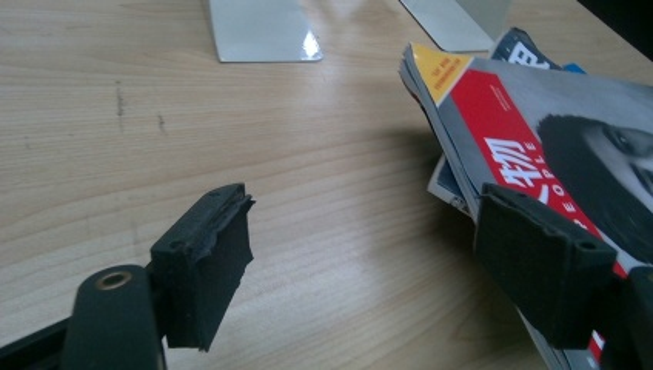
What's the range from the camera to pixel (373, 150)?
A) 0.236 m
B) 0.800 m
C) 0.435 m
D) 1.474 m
A

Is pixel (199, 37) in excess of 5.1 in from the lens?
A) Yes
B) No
A

